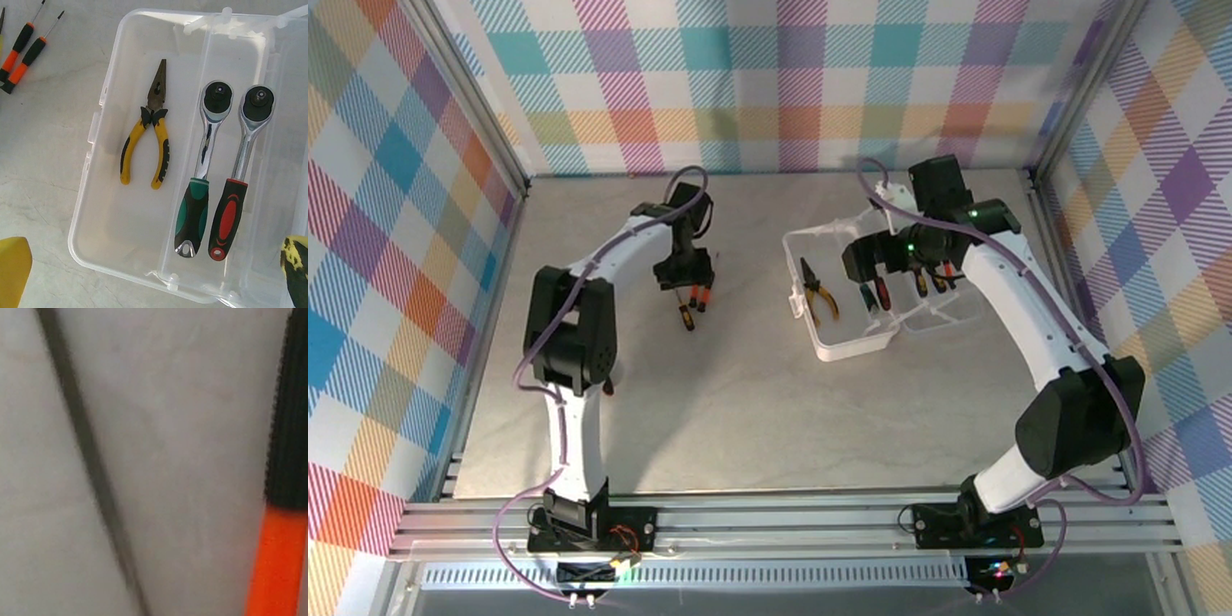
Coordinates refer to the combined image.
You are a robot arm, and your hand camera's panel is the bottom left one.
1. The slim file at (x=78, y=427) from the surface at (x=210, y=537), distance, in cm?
3.8 centimetres
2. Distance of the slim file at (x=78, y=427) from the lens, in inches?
5.1 inches
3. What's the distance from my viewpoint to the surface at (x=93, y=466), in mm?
131 millimetres
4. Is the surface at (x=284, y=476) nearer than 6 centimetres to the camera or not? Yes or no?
No
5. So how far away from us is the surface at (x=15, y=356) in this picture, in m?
0.129 metres
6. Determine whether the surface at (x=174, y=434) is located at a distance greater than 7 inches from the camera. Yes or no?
No
